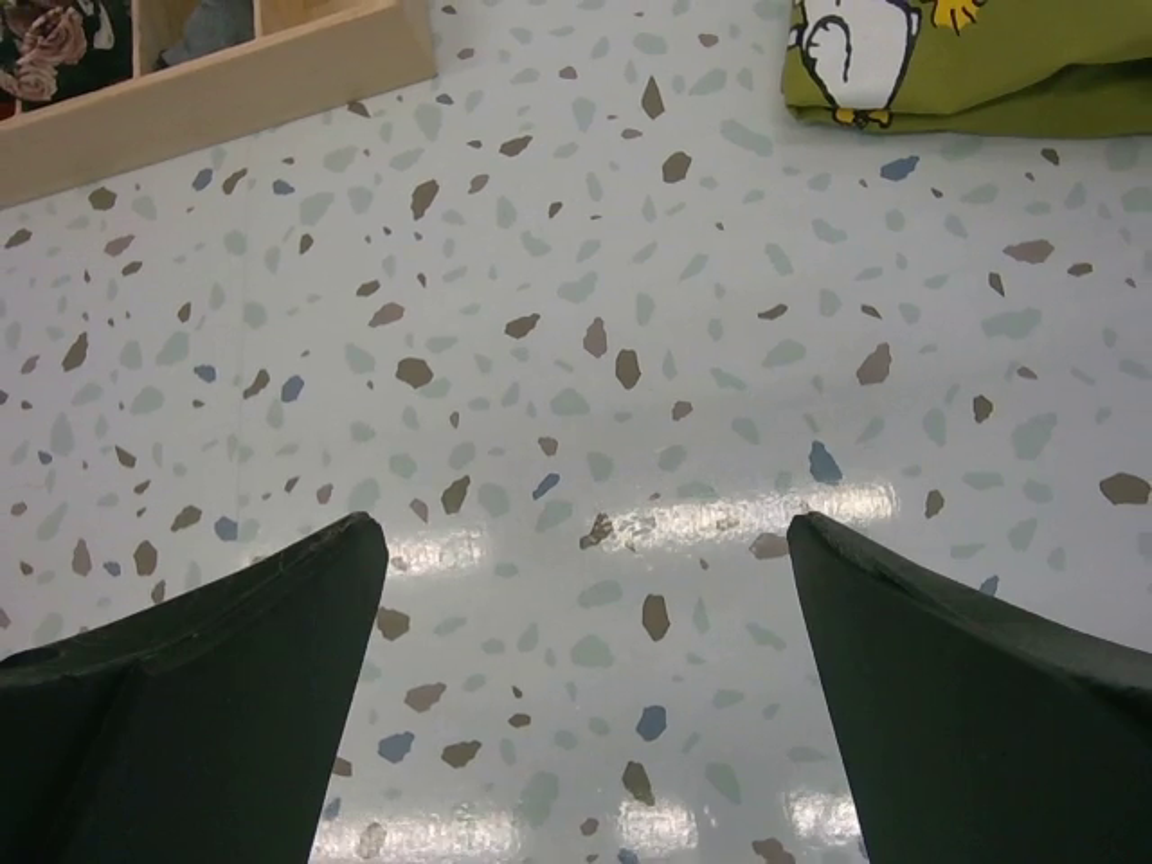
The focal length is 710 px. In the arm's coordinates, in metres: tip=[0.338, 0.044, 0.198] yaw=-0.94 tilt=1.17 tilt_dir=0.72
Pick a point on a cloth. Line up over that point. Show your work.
Cloth: at (994, 67)
Where the gripper would land: (669, 594)
Gap right in the picture ≈ 0.152 m
Gap up in the picture ≈ 0.213 m
Picture right, in the arm's axes = (cos(yaw), sin(yaw)) = (cos(-0.94), sin(-0.94)) = (0.590, -0.808)
Picture up, in the arm's axes = (-sin(yaw), cos(yaw)) = (0.808, 0.590)
Move = gap right × picture right + gap up × picture up = 0.152 × (0.590, -0.808) + 0.213 × (0.808, 0.590) = (0.262, 0.003) m
Target = tip + move = (0.338, 0.044) + (0.262, 0.003) = (0.600, 0.047) m
Length of the move = √(0.262² + 0.003²) = 0.262 m
Lined up before moving (within 0.02 m)? 0.262 ≥ 0.02, so no
